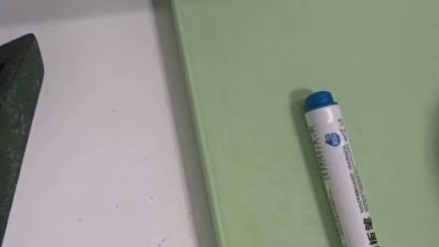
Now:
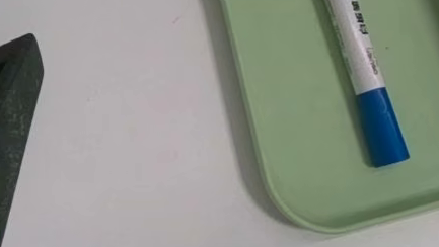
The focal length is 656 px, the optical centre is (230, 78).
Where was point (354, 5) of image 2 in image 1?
[366, 223]
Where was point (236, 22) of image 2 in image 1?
[230, 241]
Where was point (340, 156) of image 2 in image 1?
out of view
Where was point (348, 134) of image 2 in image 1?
out of view
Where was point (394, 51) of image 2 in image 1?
out of view
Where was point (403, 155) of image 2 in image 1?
out of view
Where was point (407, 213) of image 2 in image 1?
out of view
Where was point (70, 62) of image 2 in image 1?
out of view
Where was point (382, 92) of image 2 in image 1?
out of view
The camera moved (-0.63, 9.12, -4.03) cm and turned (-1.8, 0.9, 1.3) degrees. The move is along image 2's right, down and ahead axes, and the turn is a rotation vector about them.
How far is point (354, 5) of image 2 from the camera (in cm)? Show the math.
Same point in image 1: (366, 223)
Lens distortion: small
With the camera's turn undone = (366, 223) rotated by (1.8, -0.9, -1.3) degrees = (357, 198)
Shift in y = 198 − 5 = 193 px
Pixels from centre = 198 − 78 = 120 px
Depth = (focal length × move down − pixels from centre × move ahead) / shift = (656 × 9.12 − 120 × (-4.03)) / 193 = (5982.72 − (-483.6)) / 193 = 6466.32 / 193 = 33.5 cm
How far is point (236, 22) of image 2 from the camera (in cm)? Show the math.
Same point in image 1: (230, 241)
Lens distortion: small
With the camera's turn undone = (230, 241) rotated by (1.8, -0.9, -1.3) degrees = (223, 219)
Shift in y = 219 − 22 = 197 px
Pixels from centre = 219 − 78 = 141 px
Depth = (focal length × move down − pixels from centre × move ahead) / shift = (656 × 9.12 − 141 × (-4.03)) / 197 = (5982.72 − (-568.23)) / 197 = 6550.95 / 197 = 33.3 cm
